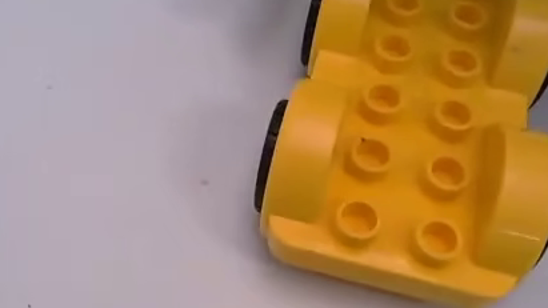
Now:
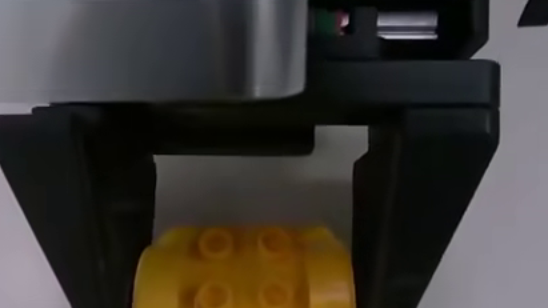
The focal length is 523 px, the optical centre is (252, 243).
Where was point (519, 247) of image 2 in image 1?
out of view
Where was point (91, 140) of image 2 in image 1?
out of view
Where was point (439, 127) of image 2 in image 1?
out of view
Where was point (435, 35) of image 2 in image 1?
out of view
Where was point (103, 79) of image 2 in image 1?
moved
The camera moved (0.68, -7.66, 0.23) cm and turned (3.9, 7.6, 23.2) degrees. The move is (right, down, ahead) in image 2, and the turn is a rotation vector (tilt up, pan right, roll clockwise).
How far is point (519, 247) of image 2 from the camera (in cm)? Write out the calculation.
Same point in image 1: out of view, so can't triangulate
Estimated depth ≈ 16.7 cm
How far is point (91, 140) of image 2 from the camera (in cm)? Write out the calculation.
Same point in image 1: out of view, so can't triangulate
Estimated depth ≈ 10.8 cm
